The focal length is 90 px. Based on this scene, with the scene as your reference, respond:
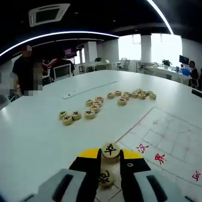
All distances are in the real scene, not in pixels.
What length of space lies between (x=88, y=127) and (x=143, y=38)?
5.438m

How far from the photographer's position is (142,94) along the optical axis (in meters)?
0.290

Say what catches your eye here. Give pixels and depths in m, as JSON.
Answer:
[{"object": "chessboard", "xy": [177, 143], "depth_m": 0.105}]

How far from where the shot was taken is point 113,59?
5604 mm

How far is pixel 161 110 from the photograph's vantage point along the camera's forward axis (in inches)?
8.18

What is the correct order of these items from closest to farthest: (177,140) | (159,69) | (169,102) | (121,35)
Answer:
(177,140), (169,102), (159,69), (121,35)

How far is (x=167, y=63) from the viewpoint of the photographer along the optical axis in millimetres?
2104

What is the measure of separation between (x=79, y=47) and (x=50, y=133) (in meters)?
7.405

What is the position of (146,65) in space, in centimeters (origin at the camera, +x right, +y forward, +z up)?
(234.5, 395.6, 189.9)

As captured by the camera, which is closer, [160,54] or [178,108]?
[178,108]

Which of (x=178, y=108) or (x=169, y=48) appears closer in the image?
(x=178, y=108)

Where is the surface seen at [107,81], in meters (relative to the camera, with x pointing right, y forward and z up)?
(0.041, 0.528, 0.119)

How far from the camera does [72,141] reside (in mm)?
150

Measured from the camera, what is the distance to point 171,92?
0.319 m

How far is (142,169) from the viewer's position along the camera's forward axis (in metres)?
0.054

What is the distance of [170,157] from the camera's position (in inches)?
3.41

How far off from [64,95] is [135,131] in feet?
1.114

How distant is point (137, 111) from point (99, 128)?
11.1cm
